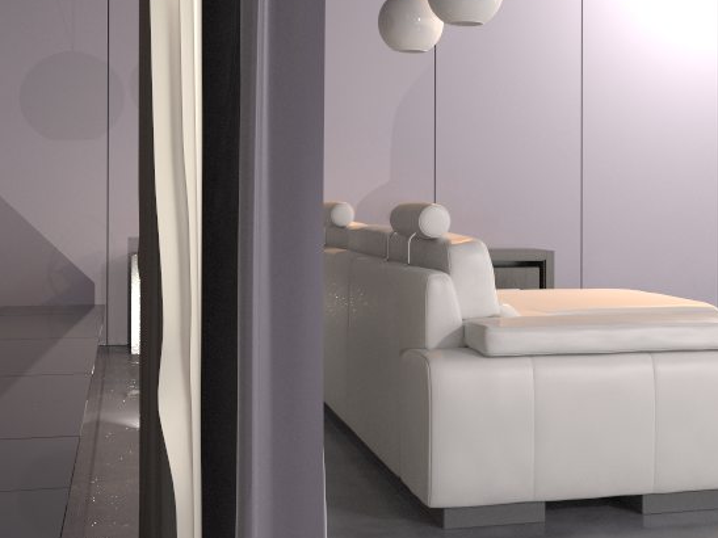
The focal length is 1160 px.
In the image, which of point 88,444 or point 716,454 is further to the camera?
point 88,444

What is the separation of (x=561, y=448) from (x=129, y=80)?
15.0 feet

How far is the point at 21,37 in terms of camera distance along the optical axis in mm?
6830

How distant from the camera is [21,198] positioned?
689 centimetres

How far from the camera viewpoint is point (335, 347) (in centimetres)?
435

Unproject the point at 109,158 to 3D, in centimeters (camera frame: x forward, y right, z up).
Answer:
(697, -147, 66)

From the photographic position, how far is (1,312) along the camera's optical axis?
19.5 ft

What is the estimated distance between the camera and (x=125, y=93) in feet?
22.8

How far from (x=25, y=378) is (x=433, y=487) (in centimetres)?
145

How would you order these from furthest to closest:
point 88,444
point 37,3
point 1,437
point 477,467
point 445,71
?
point 445,71, point 37,3, point 88,444, point 477,467, point 1,437

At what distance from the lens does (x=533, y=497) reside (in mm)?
3118

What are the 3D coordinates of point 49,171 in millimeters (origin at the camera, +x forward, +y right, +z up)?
(6906, -1801, 576)

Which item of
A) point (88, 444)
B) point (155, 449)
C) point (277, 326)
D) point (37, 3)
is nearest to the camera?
point (155, 449)

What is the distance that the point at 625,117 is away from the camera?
7.58 m

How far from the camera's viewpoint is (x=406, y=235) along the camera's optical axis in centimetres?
369

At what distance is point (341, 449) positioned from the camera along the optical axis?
13.4ft

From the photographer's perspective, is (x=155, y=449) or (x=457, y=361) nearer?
(x=155, y=449)

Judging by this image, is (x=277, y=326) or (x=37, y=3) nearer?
(x=277, y=326)

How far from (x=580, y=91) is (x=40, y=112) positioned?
3.38 metres

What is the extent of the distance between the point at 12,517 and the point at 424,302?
1378 mm

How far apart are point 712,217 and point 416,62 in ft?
7.52

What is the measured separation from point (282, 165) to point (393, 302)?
203 cm

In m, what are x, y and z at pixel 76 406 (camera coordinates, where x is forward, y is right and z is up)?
(3.27, -0.77, -0.37)
